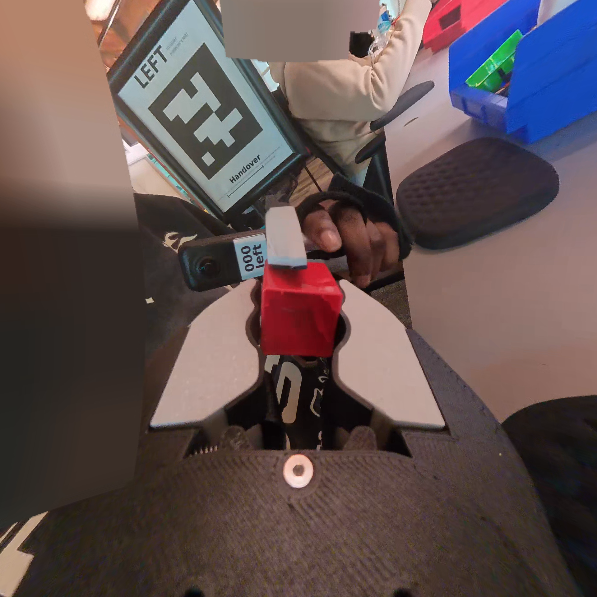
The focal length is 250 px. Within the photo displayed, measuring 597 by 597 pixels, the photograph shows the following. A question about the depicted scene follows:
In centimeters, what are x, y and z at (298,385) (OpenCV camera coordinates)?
(0.0, 8.8, 25.4)

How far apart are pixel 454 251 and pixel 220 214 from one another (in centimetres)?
48.7

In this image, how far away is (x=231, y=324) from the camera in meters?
0.094

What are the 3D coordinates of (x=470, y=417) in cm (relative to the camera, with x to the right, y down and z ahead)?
(4.4, 3.0, 6.4)

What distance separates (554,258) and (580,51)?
0.647ft

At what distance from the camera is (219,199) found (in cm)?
55.2

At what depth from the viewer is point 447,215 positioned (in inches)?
10.06

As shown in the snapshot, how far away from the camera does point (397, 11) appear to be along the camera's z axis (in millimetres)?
2346

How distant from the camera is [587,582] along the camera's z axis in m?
0.086

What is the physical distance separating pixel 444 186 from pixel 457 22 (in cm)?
107.8

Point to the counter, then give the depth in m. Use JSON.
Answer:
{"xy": [500, 290], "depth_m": 0.192}

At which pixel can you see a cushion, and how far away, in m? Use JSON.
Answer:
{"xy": [478, 196], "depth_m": 0.248}

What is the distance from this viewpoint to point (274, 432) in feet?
0.705

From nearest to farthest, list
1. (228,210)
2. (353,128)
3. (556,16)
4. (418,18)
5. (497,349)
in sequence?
(497,349) → (556,16) → (228,210) → (418,18) → (353,128)

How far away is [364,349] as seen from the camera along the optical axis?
0.084 m

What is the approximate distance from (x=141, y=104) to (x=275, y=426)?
23.22 inches

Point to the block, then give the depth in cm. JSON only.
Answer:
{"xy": [298, 318], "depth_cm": 10.0}

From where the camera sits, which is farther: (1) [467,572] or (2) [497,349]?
(2) [497,349]

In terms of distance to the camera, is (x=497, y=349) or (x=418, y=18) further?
(x=418, y=18)

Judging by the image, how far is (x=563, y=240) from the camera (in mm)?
188
